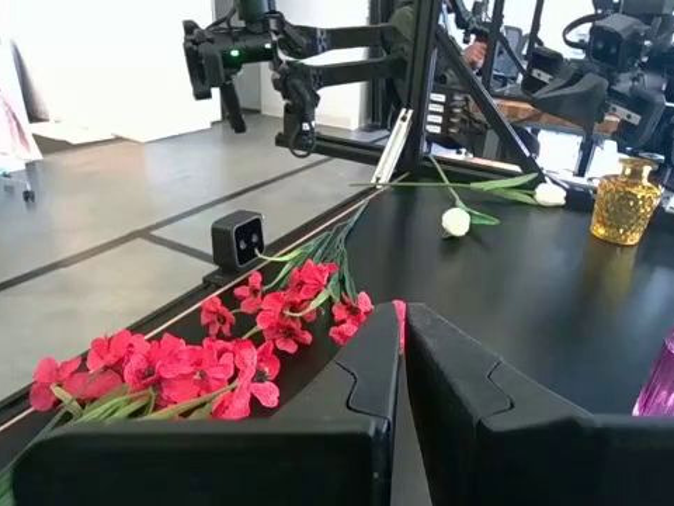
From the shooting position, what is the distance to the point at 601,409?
296mm

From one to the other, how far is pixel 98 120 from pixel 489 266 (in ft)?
14.893

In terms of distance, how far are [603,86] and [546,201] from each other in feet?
0.721

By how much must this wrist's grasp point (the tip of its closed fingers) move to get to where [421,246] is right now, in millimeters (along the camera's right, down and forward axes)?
(81, -25, 415)

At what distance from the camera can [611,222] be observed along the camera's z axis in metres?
0.566

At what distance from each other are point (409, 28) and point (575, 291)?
531mm

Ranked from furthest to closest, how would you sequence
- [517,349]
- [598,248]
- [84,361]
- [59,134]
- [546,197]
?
[59,134] > [546,197] > [598,248] > [517,349] > [84,361]

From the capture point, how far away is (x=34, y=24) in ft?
12.412

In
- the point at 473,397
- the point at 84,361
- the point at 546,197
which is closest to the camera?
the point at 473,397

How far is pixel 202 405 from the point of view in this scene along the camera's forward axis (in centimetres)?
27.0

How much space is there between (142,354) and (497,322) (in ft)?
0.901

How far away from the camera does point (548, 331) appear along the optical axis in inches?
14.81

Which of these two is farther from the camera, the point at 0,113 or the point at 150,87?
the point at 150,87

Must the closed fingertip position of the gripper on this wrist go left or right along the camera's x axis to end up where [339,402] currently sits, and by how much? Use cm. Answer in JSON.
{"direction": "left", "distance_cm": 1.8}

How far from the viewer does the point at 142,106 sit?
4.250 m

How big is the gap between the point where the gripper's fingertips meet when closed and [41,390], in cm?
26.4

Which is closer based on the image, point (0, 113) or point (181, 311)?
point (181, 311)

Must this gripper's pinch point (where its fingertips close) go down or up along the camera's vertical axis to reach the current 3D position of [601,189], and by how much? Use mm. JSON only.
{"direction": "up", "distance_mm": 101}

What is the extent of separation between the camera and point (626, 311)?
41.3 cm

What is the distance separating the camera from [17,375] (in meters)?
1.626

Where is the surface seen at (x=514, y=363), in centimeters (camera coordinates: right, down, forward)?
(13.4, 8.3, 33.6)

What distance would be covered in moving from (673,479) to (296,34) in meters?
0.873

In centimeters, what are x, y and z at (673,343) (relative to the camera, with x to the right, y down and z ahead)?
(21.2, 5.7, 27.1)

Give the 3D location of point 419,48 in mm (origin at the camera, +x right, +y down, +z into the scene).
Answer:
(130, -321, 704)

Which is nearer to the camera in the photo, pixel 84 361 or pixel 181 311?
pixel 84 361

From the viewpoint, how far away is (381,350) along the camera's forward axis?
0.257 ft

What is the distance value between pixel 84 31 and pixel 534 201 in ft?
14.287
